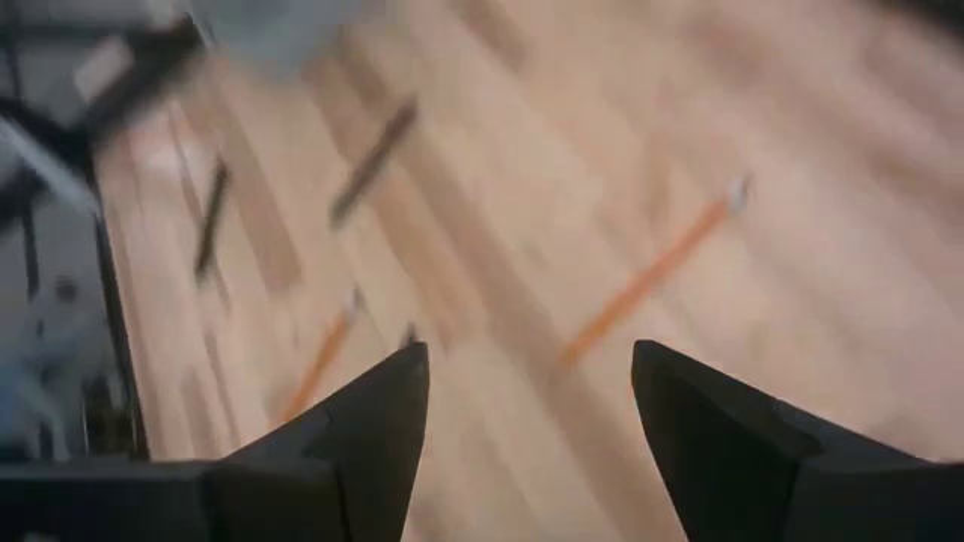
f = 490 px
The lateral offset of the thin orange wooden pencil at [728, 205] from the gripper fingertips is 160 millimetres to the right.
